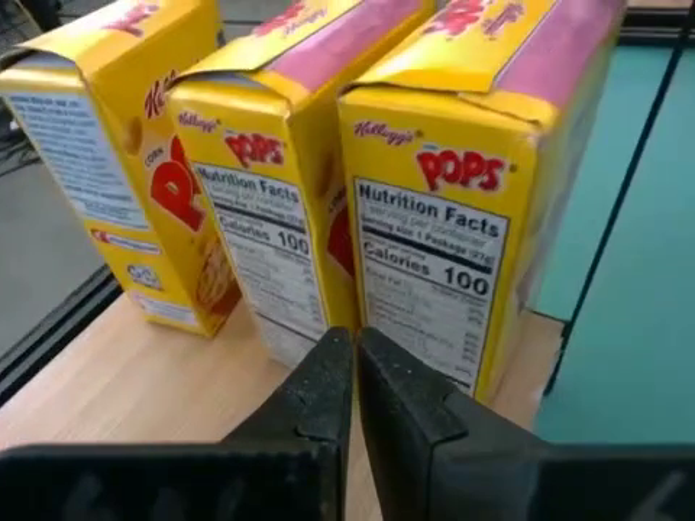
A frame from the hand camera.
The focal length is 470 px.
Which is closer to where the photo was taken from, the spot at (396, 408) or the spot at (7, 38)?
Answer:
the spot at (396, 408)
Is the spot at (359, 251) further back in the scene than the spot at (494, 227)?
Answer:
yes
Now determine: the spot at (597, 196) or the spot at (517, 139), which is farther from the camera?
Answer:
the spot at (597, 196)
need distance the spot at (546, 356) to the spot at (396, 408)
Roughly is fine.
Answer:
5 inches
How far are the spot at (517, 139) and the spot at (359, 251) from each other? Roughly is fine.
Answer:
2 inches
What is the direct line distance between the spot at (494, 227) and the spot at (597, 196)? Roughly is fine.
Answer:
10 inches
Please report the distance between the lens and the spot at (546, 356). Roughly is fine.
Answer:
7 inches
